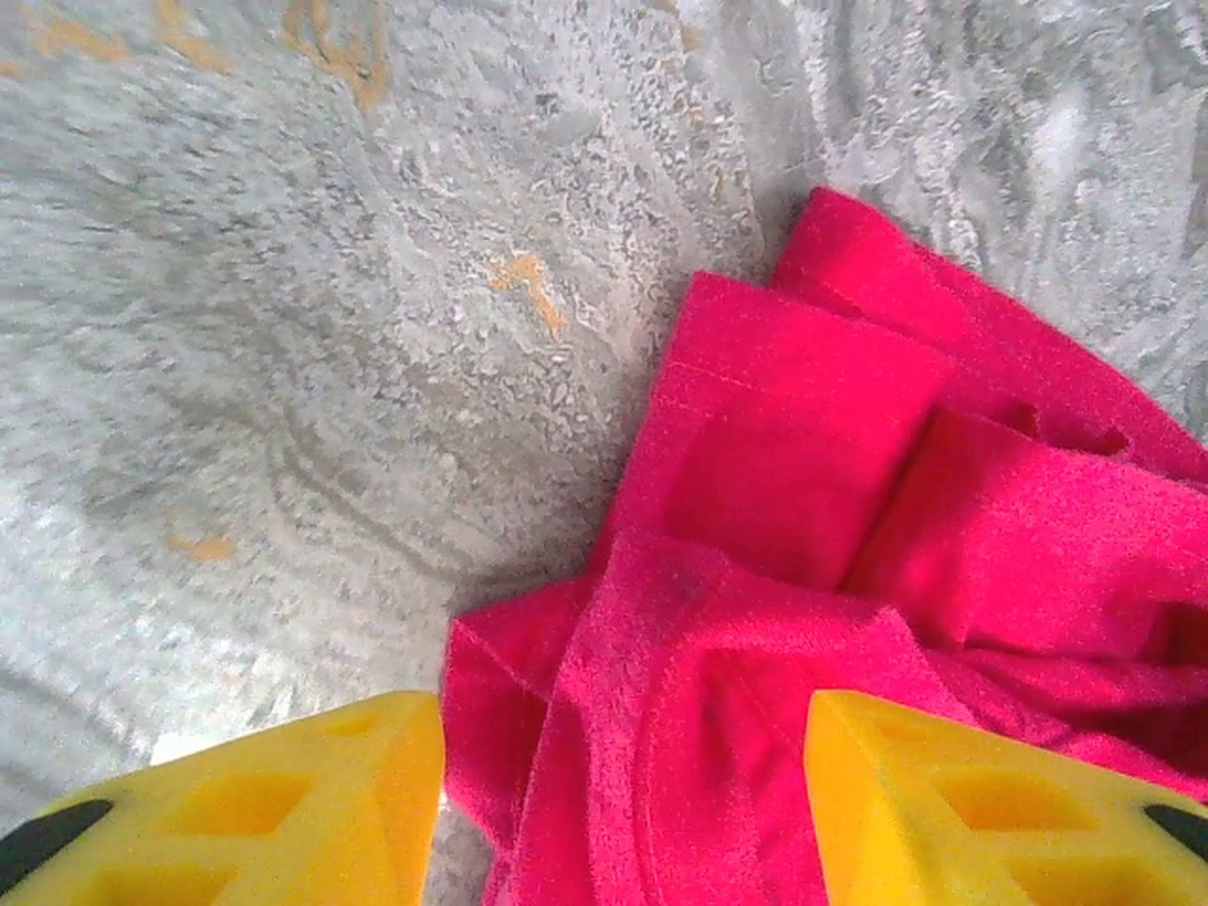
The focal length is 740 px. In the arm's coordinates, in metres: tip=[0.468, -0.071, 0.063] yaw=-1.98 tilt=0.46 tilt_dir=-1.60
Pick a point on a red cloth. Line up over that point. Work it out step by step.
Red cloth: pixel (895, 491)
Going straight down, the gripper lands at: (534, 610)
Error right in the image ≈ 0.074 m
Error up in the image ≈ 0.011 m
Image right, in the arm's axes = (cos(yaw), sin(yaw)) = (cos(-1.98), sin(-1.98)) = (-0.398, -0.917)
Image up, in the arm's axes = (-sin(yaw), cos(yaw)) = (0.917, -0.398)
Move = error right * image right + error up * image up = 0.074 * (-0.398, -0.917) + 0.011 * (0.917, -0.398) = (-0.019, -0.072) m
New position = tip + move = (0.468, -0.071) + (-0.019, -0.072) = (0.449, -0.143) m
Distance to move = sqrt((-0.019)^2 + (-0.072)^2) = 0.074 m
Lined up before moving (within 0.02 m)? 0.074 >= 0.02, so no
